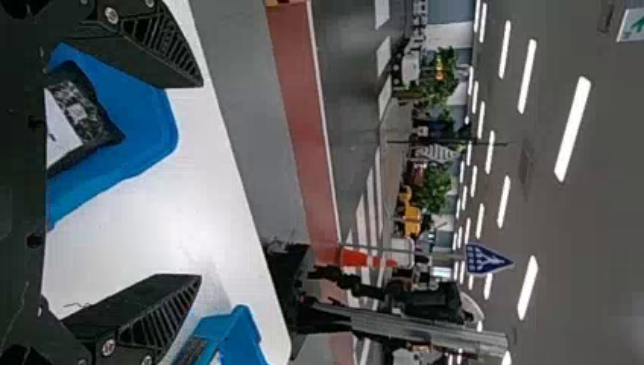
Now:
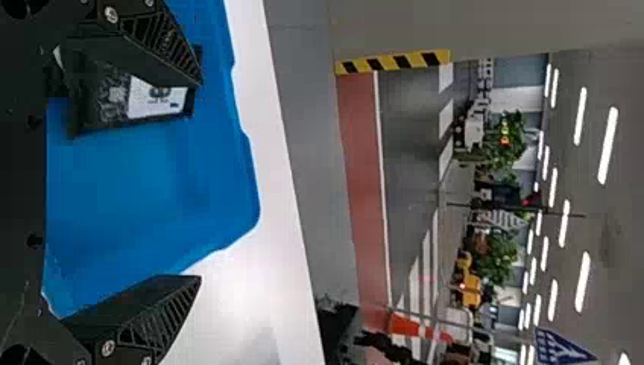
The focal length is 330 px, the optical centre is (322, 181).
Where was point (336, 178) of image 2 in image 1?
[276, 121]
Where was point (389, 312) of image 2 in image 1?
[339, 247]
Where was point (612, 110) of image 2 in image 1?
[531, 42]
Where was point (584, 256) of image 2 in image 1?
[505, 179]
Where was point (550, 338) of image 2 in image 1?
[477, 251]
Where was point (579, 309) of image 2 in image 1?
[500, 225]
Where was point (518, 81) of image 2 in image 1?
[451, 17]
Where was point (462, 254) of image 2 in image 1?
[403, 188]
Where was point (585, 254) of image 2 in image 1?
[506, 178]
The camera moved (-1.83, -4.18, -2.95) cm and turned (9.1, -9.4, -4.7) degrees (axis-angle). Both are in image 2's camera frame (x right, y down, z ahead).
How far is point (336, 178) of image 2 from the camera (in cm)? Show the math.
In image 1: (276, 121)
Lens distortion: small
With the camera's turn undone = (276, 121) rotated by (-9.1, 9.4, 4.7) degrees = (334, 173)
Parallax in y = 173 - 178 = -5 px, too small to triangulate
Depth ≈ 255.1 cm
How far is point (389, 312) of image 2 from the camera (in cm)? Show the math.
In image 1: (339, 247)
Lens distortion: small
With the camera's turn undone = (339, 247) rotated by (-9.1, 9.4, 4.7) degrees = (388, 310)
Parallax in y = 310 - 312 = -2 px, too small to triangulate
Depth ≈ 409.2 cm
